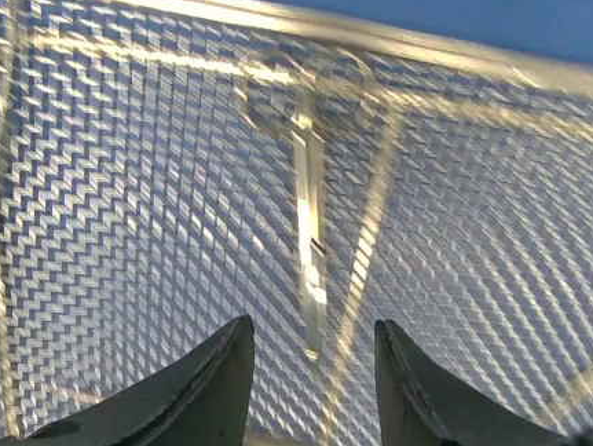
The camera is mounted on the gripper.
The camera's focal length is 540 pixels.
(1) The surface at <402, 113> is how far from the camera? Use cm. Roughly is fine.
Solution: 21 cm.
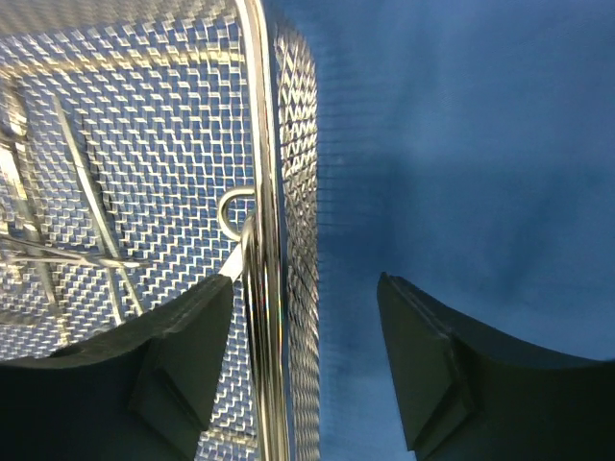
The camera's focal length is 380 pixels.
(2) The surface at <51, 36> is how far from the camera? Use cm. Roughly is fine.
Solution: 18 cm.
